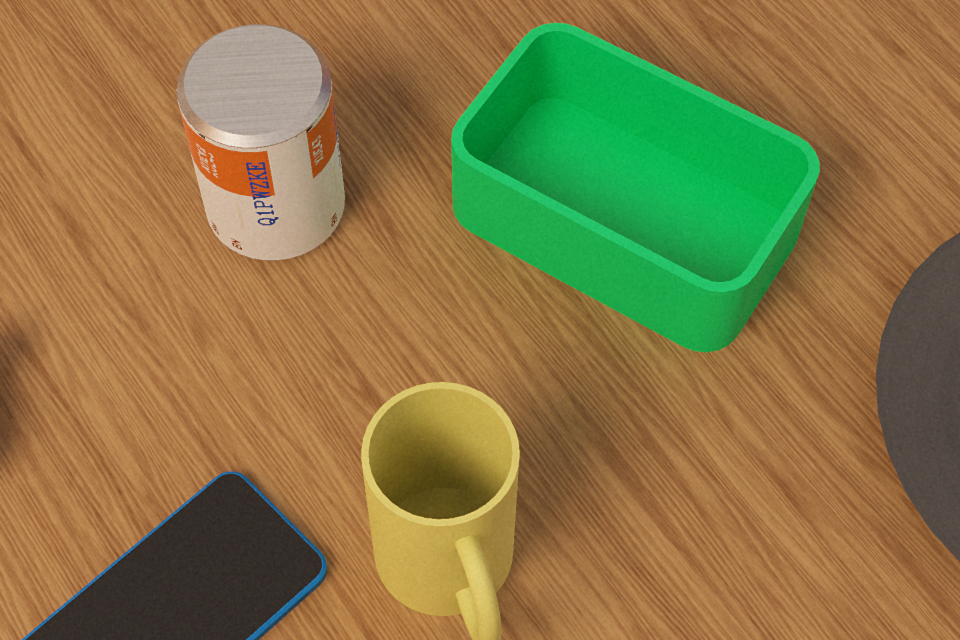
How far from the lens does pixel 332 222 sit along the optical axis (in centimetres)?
86.7

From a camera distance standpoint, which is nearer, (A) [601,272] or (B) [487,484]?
(B) [487,484]

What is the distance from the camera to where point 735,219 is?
2.893 ft

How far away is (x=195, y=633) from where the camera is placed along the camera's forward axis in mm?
762

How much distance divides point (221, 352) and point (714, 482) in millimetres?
256

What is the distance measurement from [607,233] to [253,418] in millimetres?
198

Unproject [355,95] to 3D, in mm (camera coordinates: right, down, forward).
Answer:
(-69, -125, 924)

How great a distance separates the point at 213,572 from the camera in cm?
77.7

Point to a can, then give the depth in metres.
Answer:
[263, 140], 0.777 metres

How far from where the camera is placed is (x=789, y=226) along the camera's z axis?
2.689 ft

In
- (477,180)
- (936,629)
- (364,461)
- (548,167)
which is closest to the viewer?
(364,461)

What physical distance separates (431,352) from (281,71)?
161 mm

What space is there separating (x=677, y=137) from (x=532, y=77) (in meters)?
0.085

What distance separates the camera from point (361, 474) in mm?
811

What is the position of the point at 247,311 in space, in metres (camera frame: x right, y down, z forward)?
(-0.120, -0.004, 0.856)

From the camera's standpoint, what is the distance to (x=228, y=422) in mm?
824

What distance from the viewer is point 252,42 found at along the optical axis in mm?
803

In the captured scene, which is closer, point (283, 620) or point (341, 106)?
point (283, 620)
